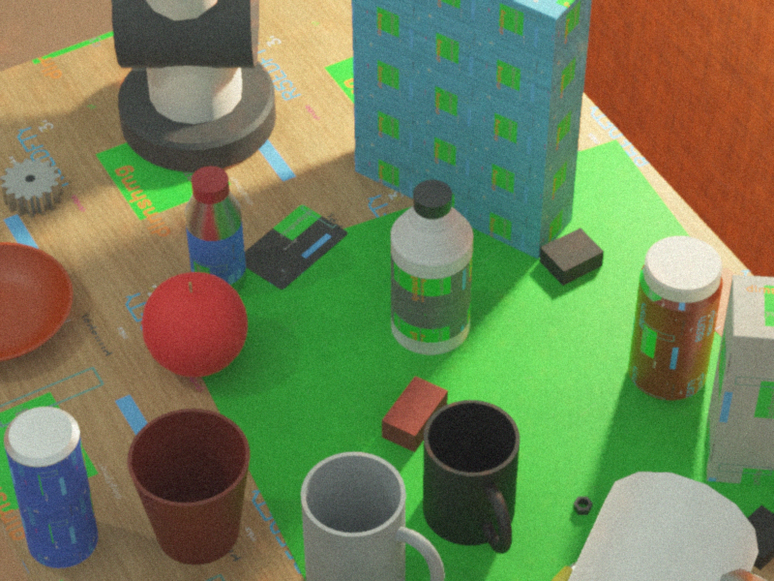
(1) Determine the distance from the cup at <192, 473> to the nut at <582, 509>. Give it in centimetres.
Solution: I'd say 30 centimetres.
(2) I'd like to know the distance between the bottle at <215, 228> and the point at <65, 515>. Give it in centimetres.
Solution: Straight line: 29 centimetres.
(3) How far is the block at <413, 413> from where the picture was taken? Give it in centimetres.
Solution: Depth: 161 centimetres.
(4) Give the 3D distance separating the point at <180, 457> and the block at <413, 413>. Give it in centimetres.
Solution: Roughly 19 centimetres.
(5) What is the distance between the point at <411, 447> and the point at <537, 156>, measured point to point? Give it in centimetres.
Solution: It comes to 26 centimetres.
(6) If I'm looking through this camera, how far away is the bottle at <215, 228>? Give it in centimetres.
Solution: Its depth is about 166 centimetres.
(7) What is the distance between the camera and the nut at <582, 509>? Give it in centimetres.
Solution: Estimated at 156 centimetres.
